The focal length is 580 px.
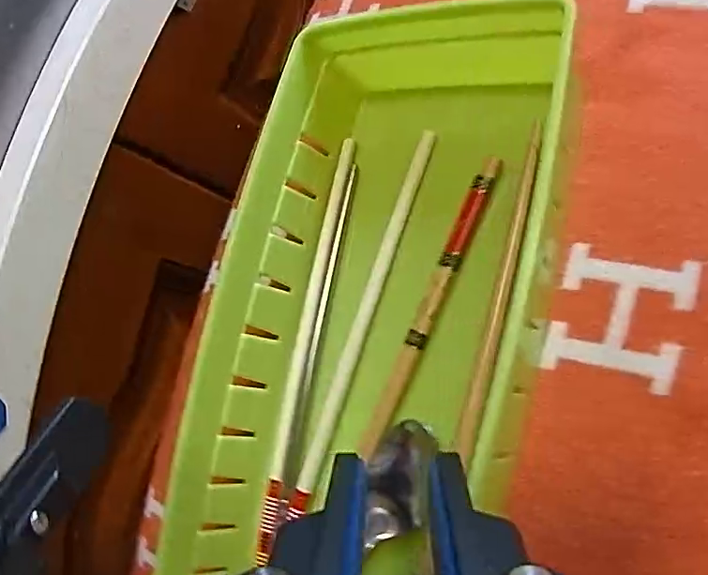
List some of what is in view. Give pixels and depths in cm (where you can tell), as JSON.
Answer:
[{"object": "metal spoon", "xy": [404, 445], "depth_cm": 18.4}, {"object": "brown chopstick", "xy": [510, 276]}, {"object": "lime-green tray", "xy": [440, 13], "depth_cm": 19.2}]

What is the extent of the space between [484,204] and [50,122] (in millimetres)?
206

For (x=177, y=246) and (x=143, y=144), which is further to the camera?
(x=177, y=246)

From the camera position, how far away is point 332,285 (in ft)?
0.78

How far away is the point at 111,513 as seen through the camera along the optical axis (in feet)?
1.08

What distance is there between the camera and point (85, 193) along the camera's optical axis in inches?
10.44

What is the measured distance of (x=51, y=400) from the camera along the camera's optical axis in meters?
0.29

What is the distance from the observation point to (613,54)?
0.20 m

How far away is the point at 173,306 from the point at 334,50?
0.636 feet

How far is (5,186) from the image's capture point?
0.845 ft

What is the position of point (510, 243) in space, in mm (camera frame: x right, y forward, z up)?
(55, 197, 16)

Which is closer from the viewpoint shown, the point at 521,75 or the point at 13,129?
the point at 521,75

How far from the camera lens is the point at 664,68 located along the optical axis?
18.3 cm

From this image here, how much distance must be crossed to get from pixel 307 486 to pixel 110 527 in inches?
7.73

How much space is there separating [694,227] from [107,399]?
1.031 ft

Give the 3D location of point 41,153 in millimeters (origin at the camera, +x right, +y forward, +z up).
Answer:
(-151, 243, 66)

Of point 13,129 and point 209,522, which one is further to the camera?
point 13,129

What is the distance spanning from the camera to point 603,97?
0.20m
